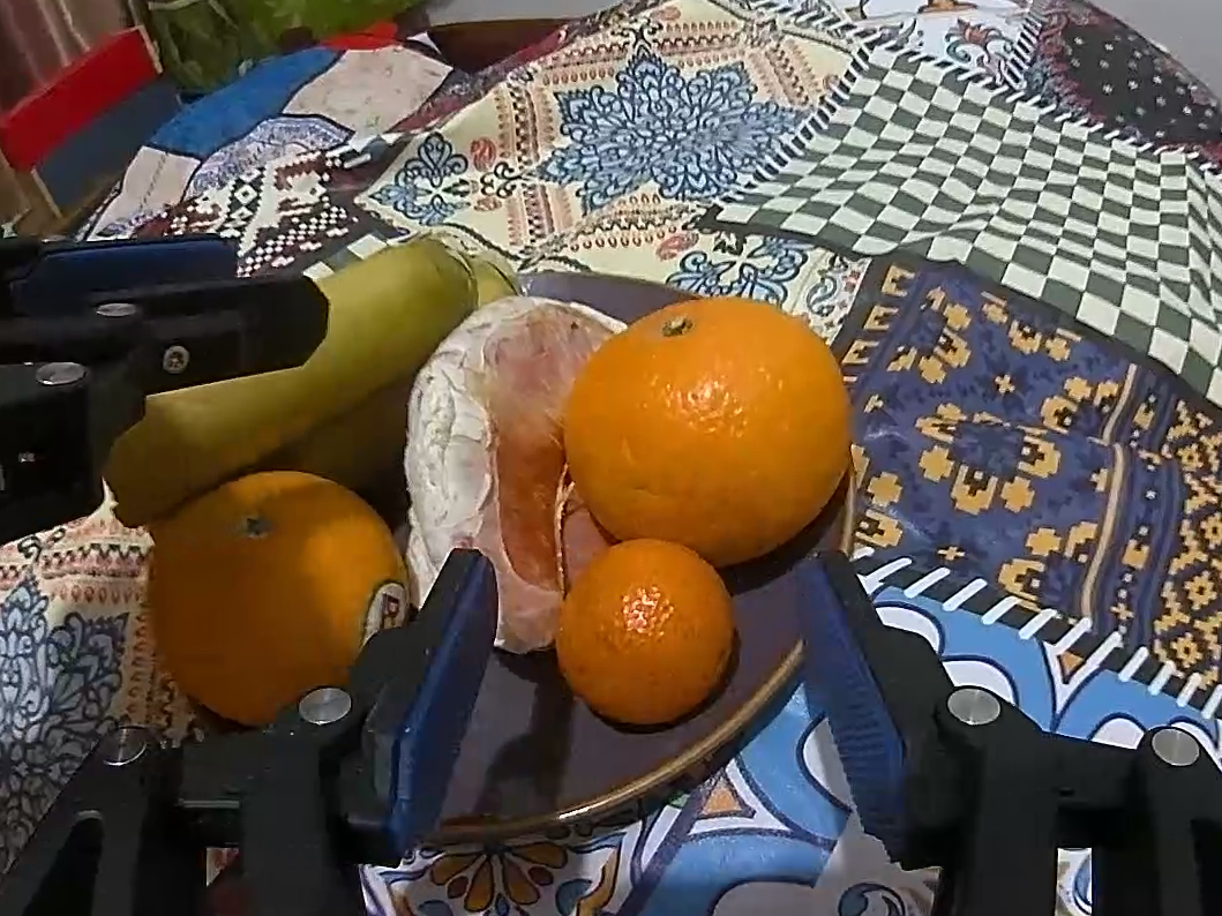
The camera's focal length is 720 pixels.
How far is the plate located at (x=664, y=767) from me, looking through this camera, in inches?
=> 4.8 in
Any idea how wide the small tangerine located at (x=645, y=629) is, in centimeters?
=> 3.6 cm
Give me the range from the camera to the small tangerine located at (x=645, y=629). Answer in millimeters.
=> 128 mm
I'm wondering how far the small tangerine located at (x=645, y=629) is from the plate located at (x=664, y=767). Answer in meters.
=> 0.028 m
